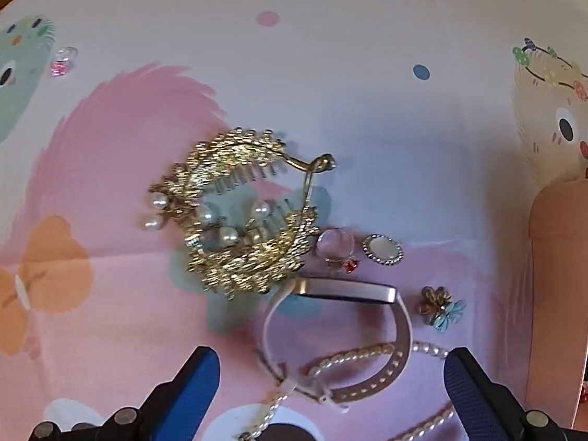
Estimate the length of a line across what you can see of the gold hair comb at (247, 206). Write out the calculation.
Physical span ≈ 6.7 cm
Opposite edges: (189, 260), (299, 159)
Span in pixels = sqrt((299 - 189)^2 + (260 - 159)^2) = 149 px
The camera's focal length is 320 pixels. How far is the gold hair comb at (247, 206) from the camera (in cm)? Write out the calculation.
Depth = focal length * physical span / span in pixels = 320 * 6.7 / 149 = 14.4 cm
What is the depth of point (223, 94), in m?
0.133
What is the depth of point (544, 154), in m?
0.171
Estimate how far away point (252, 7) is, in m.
0.132
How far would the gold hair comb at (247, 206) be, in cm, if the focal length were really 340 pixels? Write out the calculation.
Depth = focal length * physical span / span in pixels = 340 * 6.7 / 149 = 15.3 cm
